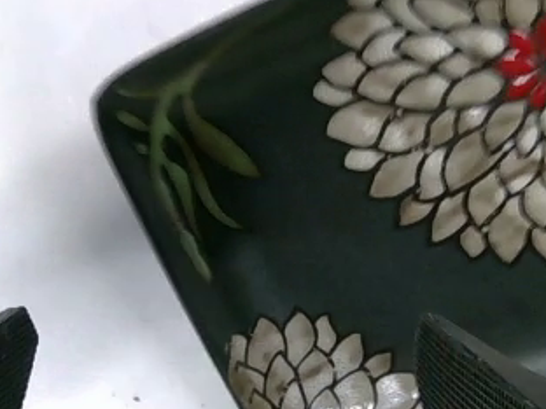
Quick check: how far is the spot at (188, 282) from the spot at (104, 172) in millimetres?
54
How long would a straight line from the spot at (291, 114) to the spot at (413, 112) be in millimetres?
38
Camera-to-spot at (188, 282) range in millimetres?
249
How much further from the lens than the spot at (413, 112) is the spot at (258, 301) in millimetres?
36
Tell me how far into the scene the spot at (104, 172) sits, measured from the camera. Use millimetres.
260
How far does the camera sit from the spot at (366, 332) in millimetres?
252
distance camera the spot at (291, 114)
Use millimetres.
220
